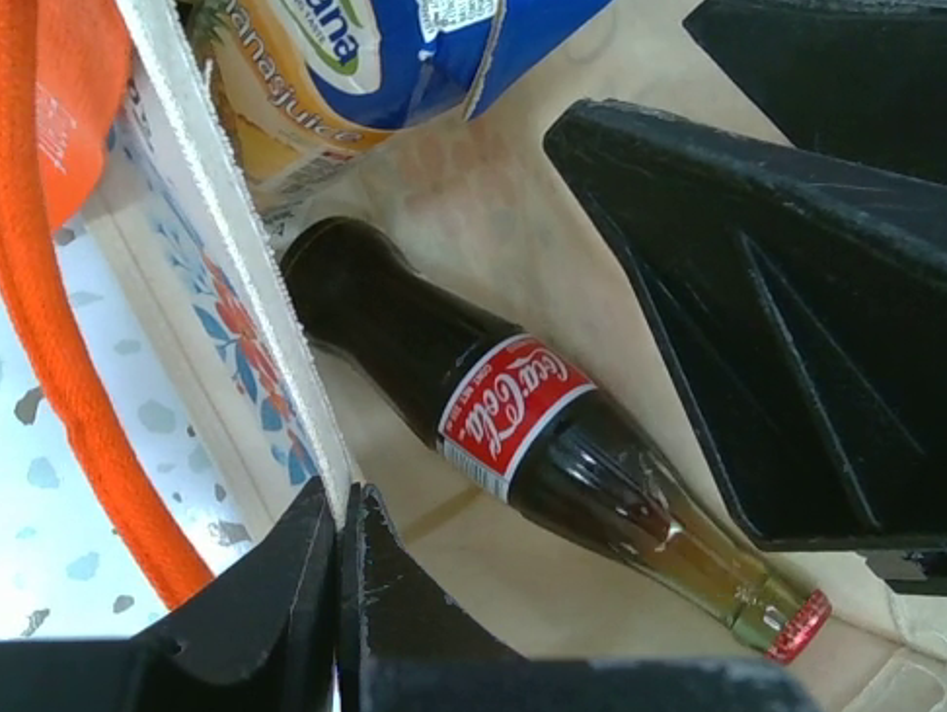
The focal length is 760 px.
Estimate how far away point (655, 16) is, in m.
0.20
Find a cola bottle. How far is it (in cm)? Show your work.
Position in the image: (480, 387)
Endpoints: (295, 242), (804, 646)
Size in pixels = √((804 - 295)² + (646 - 242)²) = 650 px
True size ≈ 23.9 cm
Depth = focal length · true size / size in pixels = 760 · 23.9 / 650 = 27.9 cm
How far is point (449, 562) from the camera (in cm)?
33.5
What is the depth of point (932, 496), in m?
0.10
